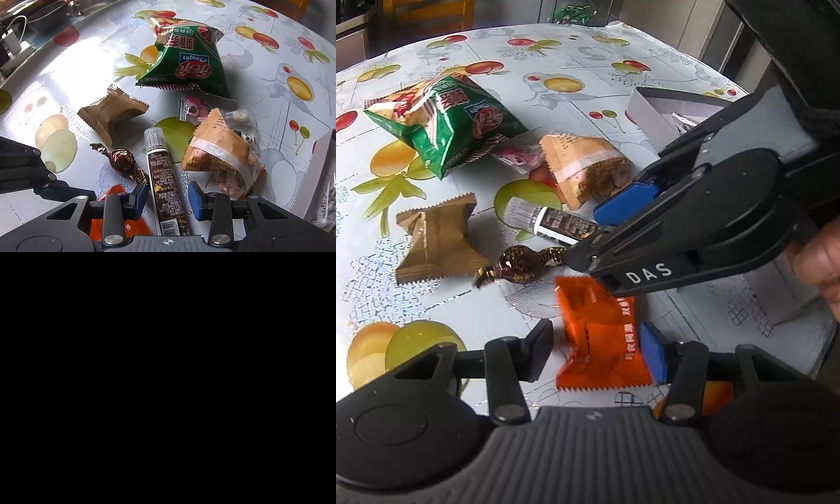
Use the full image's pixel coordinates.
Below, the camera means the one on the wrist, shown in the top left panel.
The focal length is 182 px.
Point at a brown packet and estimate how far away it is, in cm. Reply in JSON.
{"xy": [110, 113], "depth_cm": 17.7}
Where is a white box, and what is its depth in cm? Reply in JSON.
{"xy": [320, 167], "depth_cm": 14.0}
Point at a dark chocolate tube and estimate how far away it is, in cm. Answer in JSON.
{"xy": [164, 189], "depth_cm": 15.6}
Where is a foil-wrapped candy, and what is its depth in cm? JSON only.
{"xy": [122, 161], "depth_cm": 17.3}
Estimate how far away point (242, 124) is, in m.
0.195
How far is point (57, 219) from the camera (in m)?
0.065
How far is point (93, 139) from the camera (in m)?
0.198
